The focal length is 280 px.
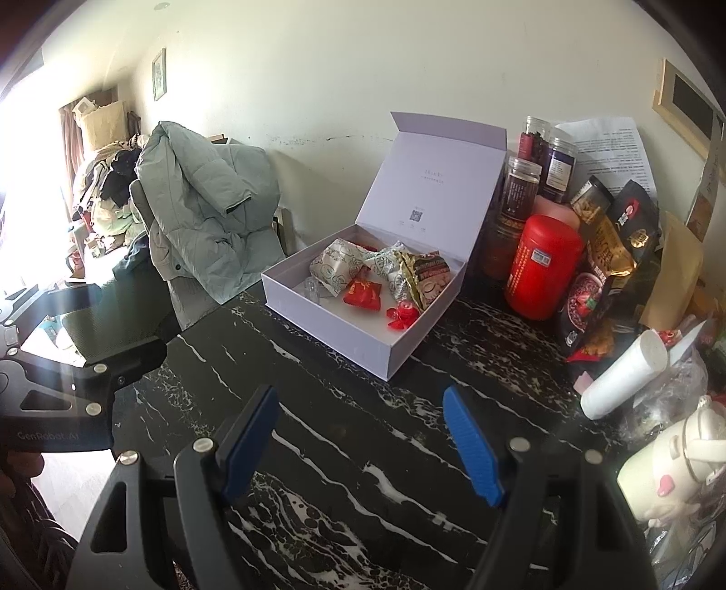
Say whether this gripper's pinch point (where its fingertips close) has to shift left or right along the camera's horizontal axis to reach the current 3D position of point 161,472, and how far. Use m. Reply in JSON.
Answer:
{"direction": "left", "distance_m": 0.063}

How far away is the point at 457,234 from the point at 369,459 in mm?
354

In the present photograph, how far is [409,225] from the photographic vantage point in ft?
1.510

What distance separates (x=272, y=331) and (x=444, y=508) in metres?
0.307

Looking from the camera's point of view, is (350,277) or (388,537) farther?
(350,277)

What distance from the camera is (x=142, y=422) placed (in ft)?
0.818

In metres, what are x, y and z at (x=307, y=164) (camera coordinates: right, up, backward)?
(-0.172, 0.488, -0.807)

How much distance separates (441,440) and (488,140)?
47.1cm

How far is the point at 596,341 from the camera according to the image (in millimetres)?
304

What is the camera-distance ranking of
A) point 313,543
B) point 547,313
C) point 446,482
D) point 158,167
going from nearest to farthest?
point 313,543 → point 446,482 → point 547,313 → point 158,167

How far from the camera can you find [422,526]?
0.193 metres

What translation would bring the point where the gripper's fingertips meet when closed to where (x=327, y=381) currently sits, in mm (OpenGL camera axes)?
(-40, -41, -190)

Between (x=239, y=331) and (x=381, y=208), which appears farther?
(x=381, y=208)

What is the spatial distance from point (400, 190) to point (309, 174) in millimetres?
490

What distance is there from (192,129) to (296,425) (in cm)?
165.3

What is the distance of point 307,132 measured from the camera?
2.399ft

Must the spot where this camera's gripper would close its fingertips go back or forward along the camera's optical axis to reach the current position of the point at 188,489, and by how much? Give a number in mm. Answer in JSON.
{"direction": "back", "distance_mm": 77}

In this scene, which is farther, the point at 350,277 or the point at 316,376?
the point at 350,277

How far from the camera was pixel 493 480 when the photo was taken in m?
0.063

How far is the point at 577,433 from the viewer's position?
0.246 metres

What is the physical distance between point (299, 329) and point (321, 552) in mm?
281

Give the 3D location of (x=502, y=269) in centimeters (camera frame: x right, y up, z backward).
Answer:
(25.0, 7.9, -44.2)

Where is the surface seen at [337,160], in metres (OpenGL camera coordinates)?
(-0.067, 0.453, -0.735)

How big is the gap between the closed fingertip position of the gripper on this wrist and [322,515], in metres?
0.167

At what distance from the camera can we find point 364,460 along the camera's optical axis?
9.71 inches

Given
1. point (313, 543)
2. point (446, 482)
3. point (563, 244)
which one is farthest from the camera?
point (563, 244)

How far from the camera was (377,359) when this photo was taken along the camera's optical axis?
307 millimetres
